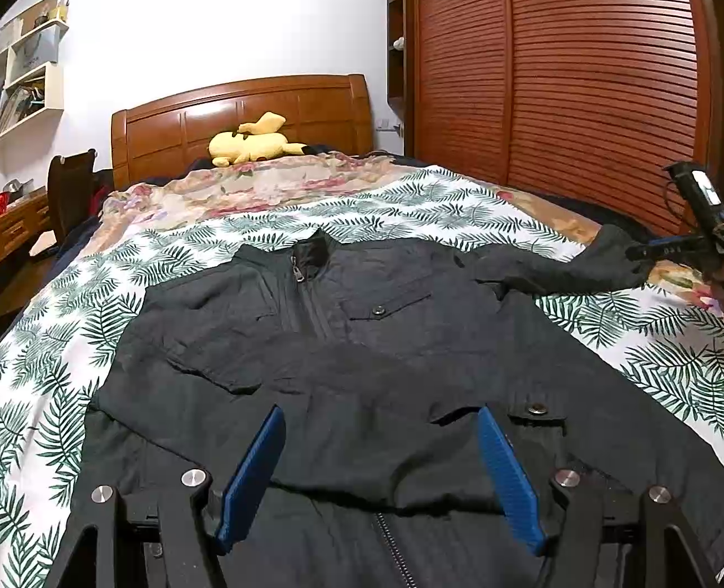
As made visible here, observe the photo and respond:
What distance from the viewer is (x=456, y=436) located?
0.727 ft

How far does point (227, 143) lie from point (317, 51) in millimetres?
744

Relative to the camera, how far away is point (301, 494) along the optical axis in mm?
195

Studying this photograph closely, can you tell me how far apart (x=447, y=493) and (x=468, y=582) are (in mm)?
61

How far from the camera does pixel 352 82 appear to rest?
1.64 metres

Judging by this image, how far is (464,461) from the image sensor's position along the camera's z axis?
0.20 meters

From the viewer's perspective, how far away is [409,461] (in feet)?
0.67

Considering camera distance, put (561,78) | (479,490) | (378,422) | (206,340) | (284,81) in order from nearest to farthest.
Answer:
(479,490)
(378,422)
(206,340)
(561,78)
(284,81)

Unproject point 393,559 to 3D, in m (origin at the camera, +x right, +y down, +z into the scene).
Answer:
(0.016, 0.151, 0.151)

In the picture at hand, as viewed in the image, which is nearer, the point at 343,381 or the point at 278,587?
the point at 278,587

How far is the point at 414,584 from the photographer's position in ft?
0.44

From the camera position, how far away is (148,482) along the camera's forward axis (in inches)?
7.74

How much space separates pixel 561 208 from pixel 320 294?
590mm

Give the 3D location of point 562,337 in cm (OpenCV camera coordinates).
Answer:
(22.1, 4.4, 32.9)

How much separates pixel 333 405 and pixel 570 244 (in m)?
0.55

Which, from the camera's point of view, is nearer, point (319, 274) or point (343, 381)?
point (343, 381)

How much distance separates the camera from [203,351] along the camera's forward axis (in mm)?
333

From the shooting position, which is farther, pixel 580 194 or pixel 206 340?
pixel 580 194

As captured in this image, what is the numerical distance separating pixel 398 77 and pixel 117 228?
1.56 m

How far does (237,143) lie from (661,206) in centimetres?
157.8

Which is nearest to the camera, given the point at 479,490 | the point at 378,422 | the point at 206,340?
the point at 479,490

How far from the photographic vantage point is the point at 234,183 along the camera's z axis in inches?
49.95

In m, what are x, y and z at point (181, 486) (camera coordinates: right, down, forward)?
(-0.044, 0.045, 0.064)
